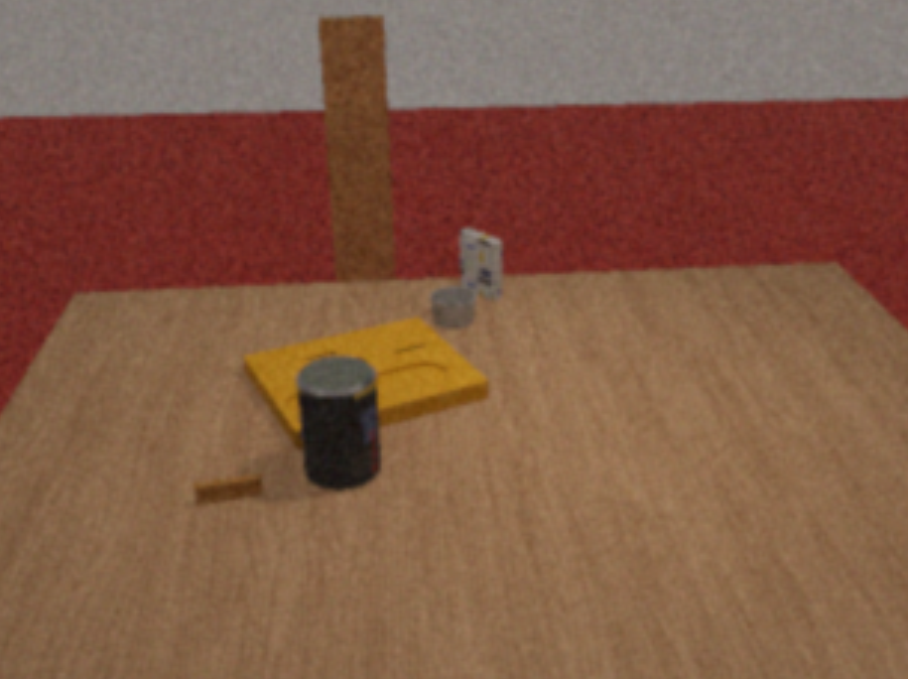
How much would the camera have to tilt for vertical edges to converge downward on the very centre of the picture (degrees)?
63
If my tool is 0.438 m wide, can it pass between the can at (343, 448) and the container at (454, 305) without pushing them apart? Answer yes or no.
No
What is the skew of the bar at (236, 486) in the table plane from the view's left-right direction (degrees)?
14
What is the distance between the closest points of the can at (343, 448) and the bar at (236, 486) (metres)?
0.041
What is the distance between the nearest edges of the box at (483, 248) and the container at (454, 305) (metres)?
0.045
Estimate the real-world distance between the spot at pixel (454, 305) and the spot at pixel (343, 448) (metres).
0.359
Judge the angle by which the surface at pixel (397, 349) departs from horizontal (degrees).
1
